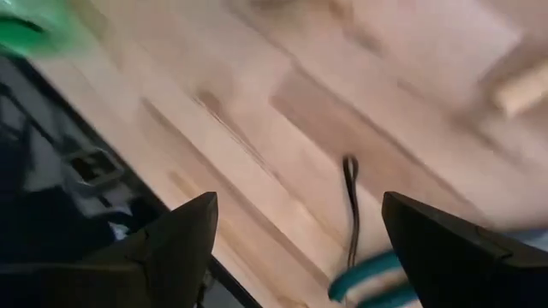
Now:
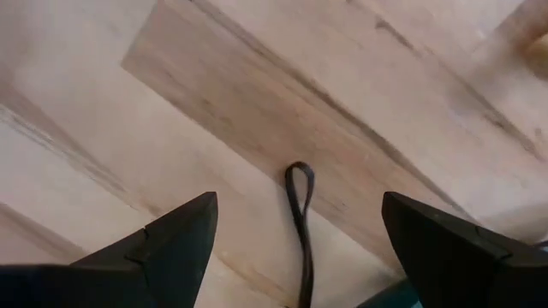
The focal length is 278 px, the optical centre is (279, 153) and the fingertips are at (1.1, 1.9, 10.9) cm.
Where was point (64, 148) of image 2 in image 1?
[241, 140]
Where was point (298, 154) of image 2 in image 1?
[350, 150]
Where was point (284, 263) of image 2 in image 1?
[343, 218]
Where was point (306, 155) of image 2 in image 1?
[357, 148]
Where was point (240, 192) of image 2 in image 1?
[319, 171]
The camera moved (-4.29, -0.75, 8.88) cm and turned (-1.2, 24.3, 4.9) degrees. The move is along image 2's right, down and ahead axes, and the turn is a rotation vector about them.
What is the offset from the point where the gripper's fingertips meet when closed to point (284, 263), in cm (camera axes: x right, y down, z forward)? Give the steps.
In image 1: (343, 218)
Lens distortion: small
Without the rotation = (343, 218) rotated by (1.2, -24.3, -4.9) degrees = (228, 211)
Parallax in x = 228 − 284 = -56 px
Pixels from centre = 228 − 279 = -51 px
Depth = (focal length × move right − pixels from centre × move ahead) ÷ parallax = (278 × (-4.29) − (-51) × 8.88) ÷ (-56) = (-1192.62 − (-452.88)) ÷ (-56) = -739.74 ÷ (-56) = 13.2 cm
Right of the camera = (x − centre x) × depth ÷ focal length = (284 − 279) × 13.2 ÷ 278 = 0.2 cm
Down from the camera = (y − centre y) × depth ÷ focal length = (263 − 153) × 13.2 ÷ 278 = 5.2 cm
From the fingertips = (right, down, depth) − fingertips = (0.2, 5.2, 13.2) − (1.1, 1.9, 10.9) = (-0.9, 3.3, 2.3) cm
Would the fingertips close on that exact spot? no
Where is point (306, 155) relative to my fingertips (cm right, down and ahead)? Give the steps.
In image 1: (357, 148)
Lens distortion: small
Without the rotation = (357, 148) rotated by (1.2, -24.3, -4.9) degrees = (236, 141)
Parallax in x = 236 − 306 = -70 px
Pixels from centre = 236 − 279 = -43 px
Depth = (focal length × move right − pixels from centre × move ahead) ÷ parallax = (278 × (-4.29) − (-43) × 8.88) ÷ (-70) = (-1192.62 − (-381.84)) ÷ (-70) = -810.78 ÷ (-70) = 11.6 cm
Right of the camera = (x − centre x) × depth ÷ focal length = (306 − 279) × 11.6 ÷ 278 = 1.1 cm
Down from the camera = (y − centre y) × depth ÷ focal length = (155 − 153) × 11.6 ÷ 278 = 0.1 cm
From the fingertips = (right, down, depth) − fingertips = (1.1, 0.1, 11.6) − (1.1, 1.9, 10.9) = (0.0, -1.8, 0.7) cm
Would the fingertips close on that exact spot? maybe
